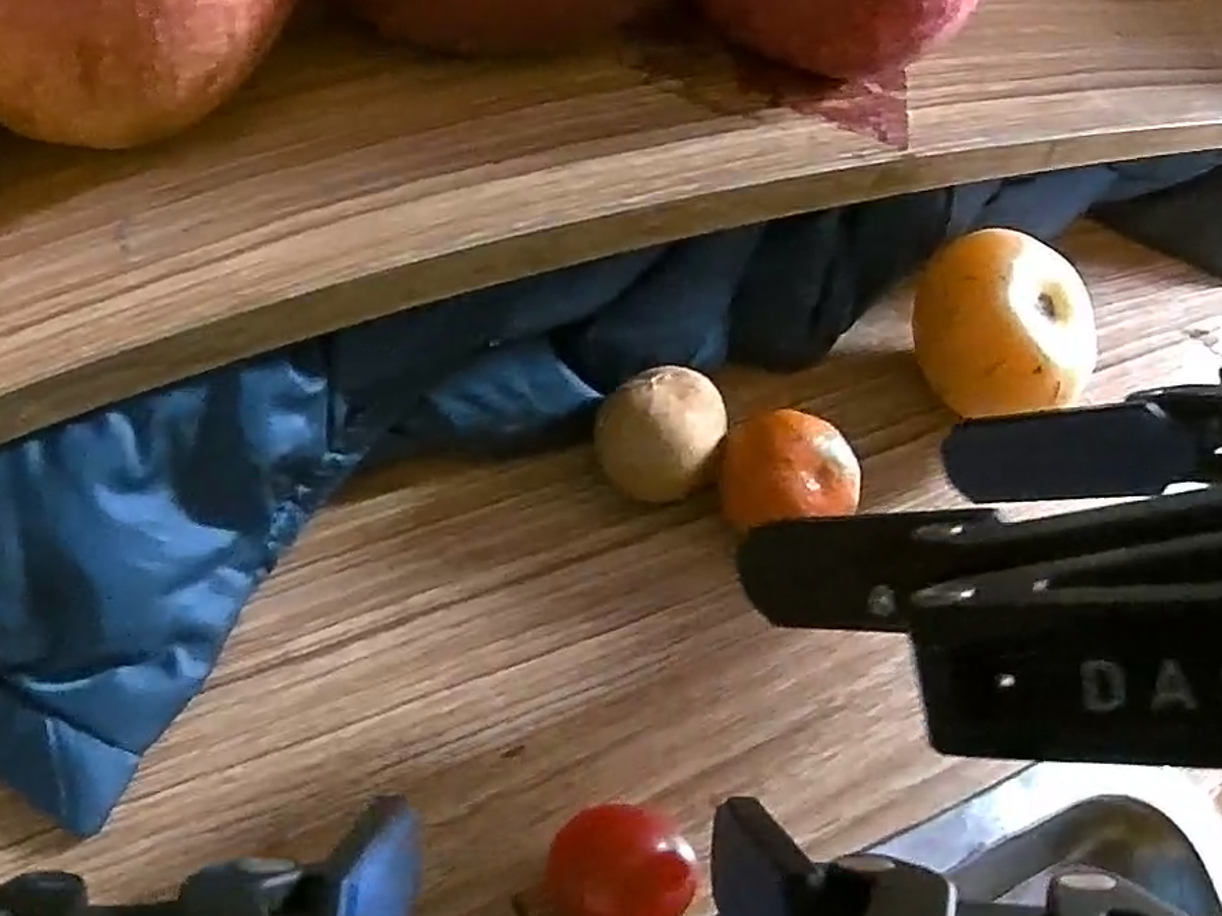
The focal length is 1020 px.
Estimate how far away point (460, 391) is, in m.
0.199
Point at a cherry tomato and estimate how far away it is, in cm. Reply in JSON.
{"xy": [620, 864], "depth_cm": 16.3}
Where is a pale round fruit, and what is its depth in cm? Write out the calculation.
Location: (659, 431)
Endpoints: (661, 366), (661, 503)
Size in the image = 503 - 366 = 137 px
True size ≈ 2.8 cm
Depth = focal length · true size / size in the image = 1020 · 2.8 / 137 = 20.8 cm
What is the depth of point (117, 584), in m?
0.165
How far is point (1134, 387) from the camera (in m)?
0.255
